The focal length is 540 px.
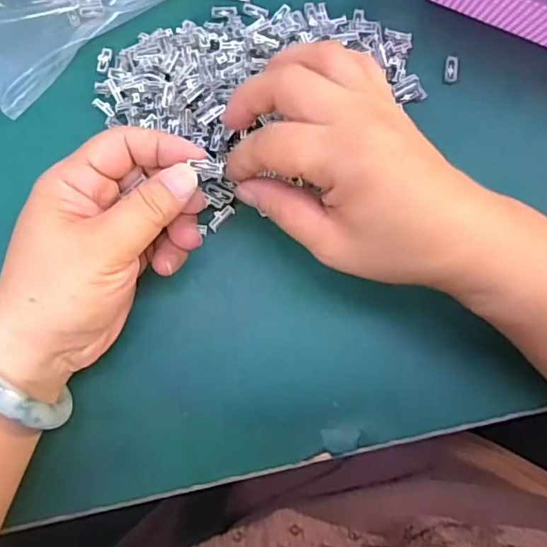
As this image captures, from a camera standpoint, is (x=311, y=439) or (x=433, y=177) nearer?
(x=433, y=177)

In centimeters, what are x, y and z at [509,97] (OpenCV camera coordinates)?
(14.0, -11.1, 33.0)

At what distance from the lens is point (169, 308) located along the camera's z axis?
0.29 m

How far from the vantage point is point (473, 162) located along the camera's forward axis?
327mm

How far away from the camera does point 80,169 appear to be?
0.734 ft

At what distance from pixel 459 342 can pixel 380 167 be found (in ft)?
0.43

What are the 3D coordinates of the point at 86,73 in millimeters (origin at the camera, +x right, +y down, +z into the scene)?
(-118, -127, 305)

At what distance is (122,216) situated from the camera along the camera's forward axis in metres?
0.21

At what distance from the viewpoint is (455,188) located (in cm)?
23.4

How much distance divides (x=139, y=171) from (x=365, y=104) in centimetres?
10.8

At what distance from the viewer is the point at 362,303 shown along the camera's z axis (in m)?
0.31

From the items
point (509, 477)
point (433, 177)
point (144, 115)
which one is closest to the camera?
point (433, 177)

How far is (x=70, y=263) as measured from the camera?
207 millimetres

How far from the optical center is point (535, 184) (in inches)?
13.04

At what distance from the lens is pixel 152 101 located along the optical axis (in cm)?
29.1

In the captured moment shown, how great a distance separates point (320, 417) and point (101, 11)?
0.27 metres

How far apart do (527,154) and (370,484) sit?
0.693 ft

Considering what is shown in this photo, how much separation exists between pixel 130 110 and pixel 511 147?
22.7 cm

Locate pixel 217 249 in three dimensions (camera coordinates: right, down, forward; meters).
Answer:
(-0.033, -0.017, 0.302)

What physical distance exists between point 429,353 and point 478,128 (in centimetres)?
13.5

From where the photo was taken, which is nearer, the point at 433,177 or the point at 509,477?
the point at 433,177

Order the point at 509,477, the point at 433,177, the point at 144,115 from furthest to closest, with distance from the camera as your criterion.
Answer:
the point at 509,477 → the point at 144,115 → the point at 433,177

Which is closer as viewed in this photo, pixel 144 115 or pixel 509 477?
pixel 144 115
